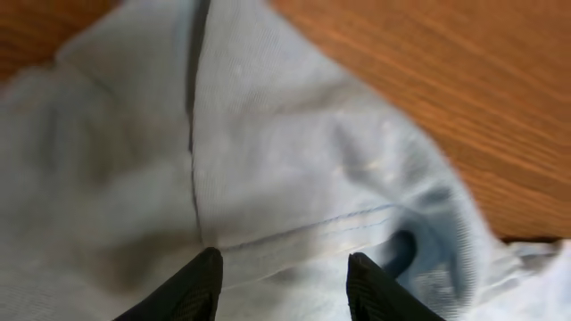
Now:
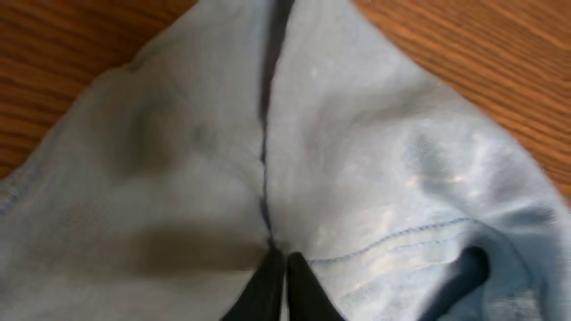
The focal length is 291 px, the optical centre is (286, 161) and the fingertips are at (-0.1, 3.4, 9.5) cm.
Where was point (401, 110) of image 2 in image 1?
[319, 103]
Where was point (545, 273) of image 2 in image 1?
[452, 245]
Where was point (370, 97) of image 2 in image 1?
[291, 92]
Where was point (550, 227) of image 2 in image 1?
[451, 203]
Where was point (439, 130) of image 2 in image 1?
[352, 120]
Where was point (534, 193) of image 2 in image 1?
[436, 173]
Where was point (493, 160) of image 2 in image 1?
[403, 147]
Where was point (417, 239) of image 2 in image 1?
[345, 225]
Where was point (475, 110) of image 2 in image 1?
[384, 102]
